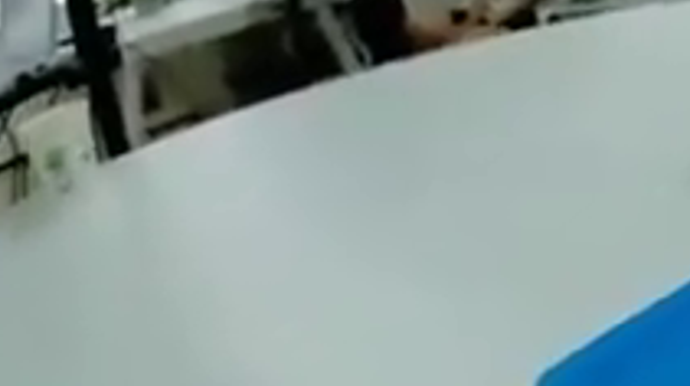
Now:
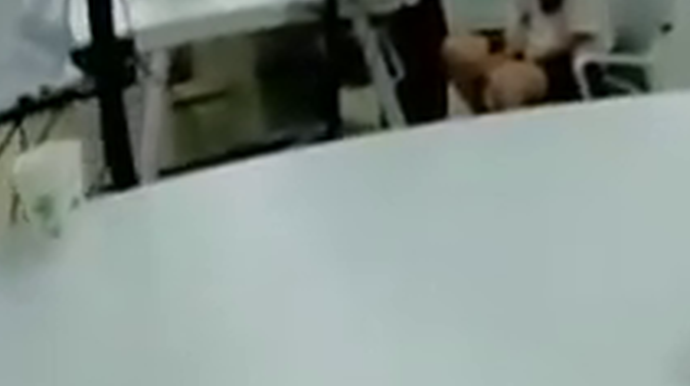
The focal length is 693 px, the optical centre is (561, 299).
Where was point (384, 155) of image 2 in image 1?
[370, 86]
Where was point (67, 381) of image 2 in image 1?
[94, 293]
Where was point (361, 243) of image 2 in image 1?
[370, 142]
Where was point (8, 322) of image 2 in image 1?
[26, 267]
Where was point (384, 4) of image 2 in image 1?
out of view
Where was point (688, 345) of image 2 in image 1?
out of view
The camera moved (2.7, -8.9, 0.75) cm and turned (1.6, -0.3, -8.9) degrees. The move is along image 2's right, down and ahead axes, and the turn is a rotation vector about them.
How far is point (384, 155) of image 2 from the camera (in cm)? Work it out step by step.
Match in image 1: (370, 86)
Lens distortion: too large to triangulate
Depth by eye ≈ 69.6 cm
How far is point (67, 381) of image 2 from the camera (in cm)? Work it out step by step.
Match in image 1: (94, 293)
Lens distortion: too large to triangulate
Depth by eye ≈ 35.2 cm
